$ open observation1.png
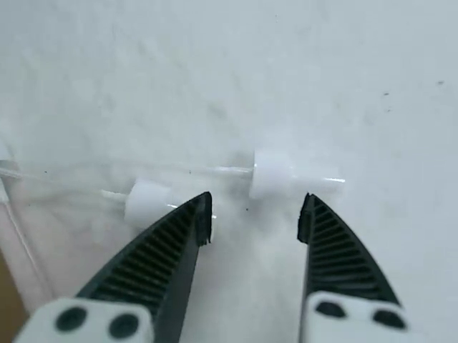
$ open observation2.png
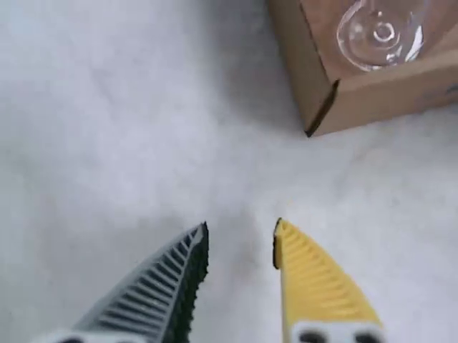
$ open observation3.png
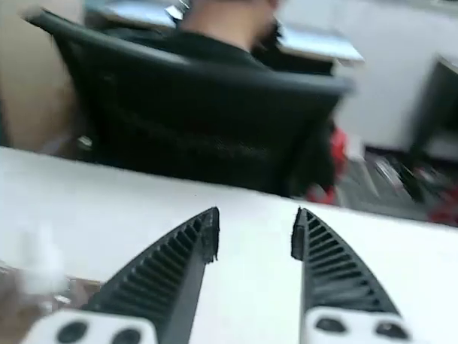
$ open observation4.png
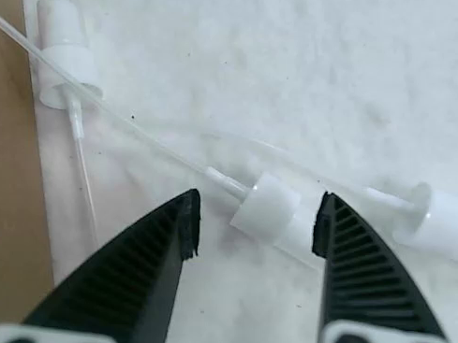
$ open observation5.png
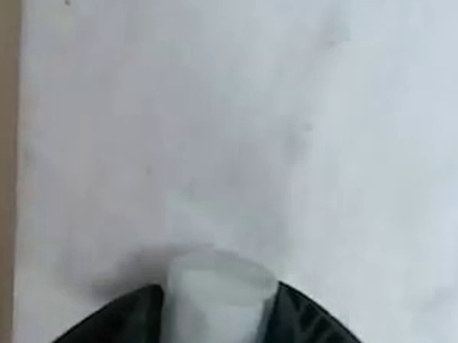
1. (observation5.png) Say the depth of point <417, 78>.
4.7 inches
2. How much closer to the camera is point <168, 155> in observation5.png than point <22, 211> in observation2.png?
2.1 inches
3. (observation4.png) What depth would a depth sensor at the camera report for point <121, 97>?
7.1 inches
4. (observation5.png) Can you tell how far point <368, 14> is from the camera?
4.6 inches
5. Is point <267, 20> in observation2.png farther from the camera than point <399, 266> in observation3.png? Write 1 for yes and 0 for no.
0
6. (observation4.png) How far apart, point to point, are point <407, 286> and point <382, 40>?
4.8 inches
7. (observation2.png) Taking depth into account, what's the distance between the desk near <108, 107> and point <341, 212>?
5.5 inches
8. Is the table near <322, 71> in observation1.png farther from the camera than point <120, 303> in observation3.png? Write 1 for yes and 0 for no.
1
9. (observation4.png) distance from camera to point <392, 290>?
3.7 inches
